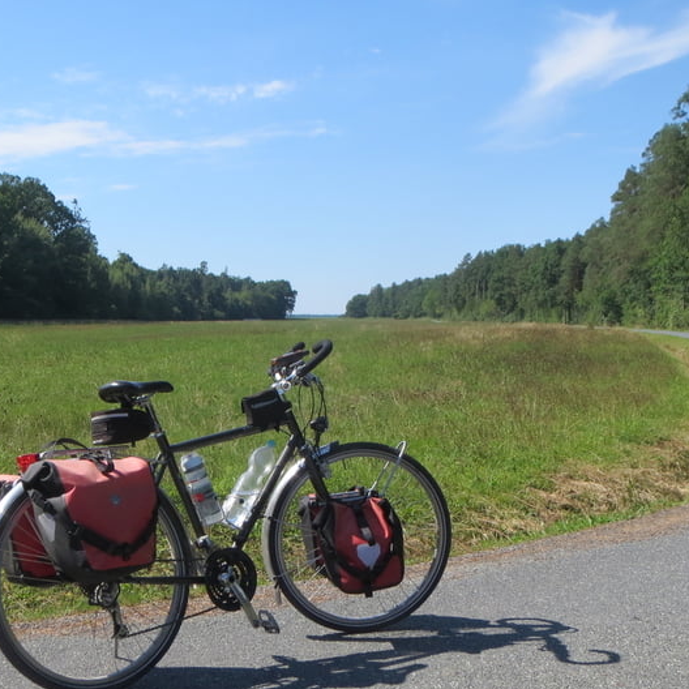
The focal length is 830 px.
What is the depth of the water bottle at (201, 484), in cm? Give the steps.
Opposite edges: (187, 453), (214, 524)
Real size ≈ 33.9 cm
Size in the image = √((214 - 187)² + (524 - 453)²) = 76 px
Distance = focal length × real size / size in the image = 830 × 33.9 / 76 = 370.2 cm
